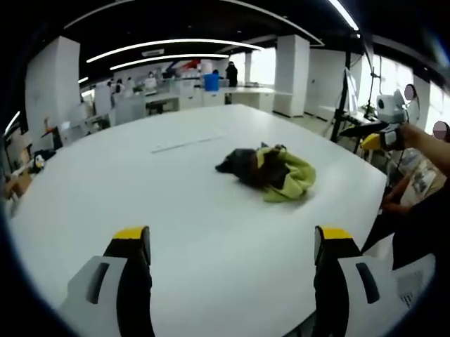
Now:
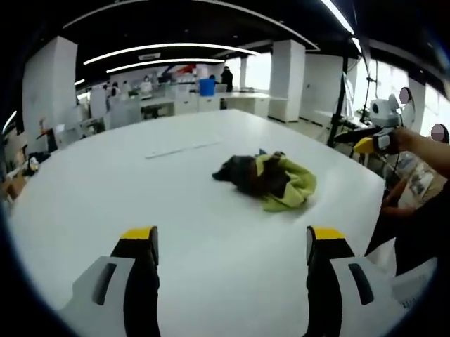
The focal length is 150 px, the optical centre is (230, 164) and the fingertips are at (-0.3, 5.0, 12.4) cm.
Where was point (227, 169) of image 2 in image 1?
[230, 162]
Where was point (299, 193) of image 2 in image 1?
[298, 185]
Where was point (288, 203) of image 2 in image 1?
[287, 195]
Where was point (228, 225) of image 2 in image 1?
[230, 214]
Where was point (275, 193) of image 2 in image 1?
[274, 184]
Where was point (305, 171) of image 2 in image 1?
[305, 164]
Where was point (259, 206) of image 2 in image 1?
[259, 196]
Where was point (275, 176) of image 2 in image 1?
[275, 168]
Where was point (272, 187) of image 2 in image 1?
[272, 179]
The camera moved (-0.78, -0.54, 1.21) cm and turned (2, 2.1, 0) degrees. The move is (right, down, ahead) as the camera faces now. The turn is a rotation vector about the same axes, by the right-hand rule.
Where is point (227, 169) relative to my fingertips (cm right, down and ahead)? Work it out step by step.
Same point in image 1: (230, 162)
Lens distortion: small
With the camera's turn undone = (230, 162) rotated by (-2, -2.1, 0) degrees = (224, 167)
Parallax in x = 224 - 227 = -3 px, too small to triangulate
Estimated depth ~ 36.6 cm
Right of the camera = (x - centre x) * depth / focal length = (227 - 230) * 36.6 / 150 = -0.7 cm
Down from the camera = (y - centre y) * depth / focal length = (169 - 164) * 36.6 / 150 = 1.2 cm
Offset = (right, down, depth) - fingertips = (-0.7, 1.2, 36.6) - (-0.3, 5.0, 12.4) = (-0.4, -3.8, 24.2) cm
Would the fingertips close on that exact spot? no
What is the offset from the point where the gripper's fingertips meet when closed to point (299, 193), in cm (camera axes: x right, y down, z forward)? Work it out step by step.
Same point in image 1: (298, 185)
Lens distortion: small
With the camera's turn undone = (298, 185) rotated by (-2, -2.1, 0) degrees = (292, 190)
Parallax in x = 292 - 299 = -7 px, too small to triangulate
Estimated depth ~ 26.8 cm
Right of the camera ~ 13.6 cm
Down from the camera ~ 5.6 cm
Offset = (right, down, depth) - fingertips = (13.6, 5.6, 26.8) - (-0.3, 5.0, 12.4) = (13.9, 0.6, 14.4) cm
Would the fingertips close on that exact spot? no
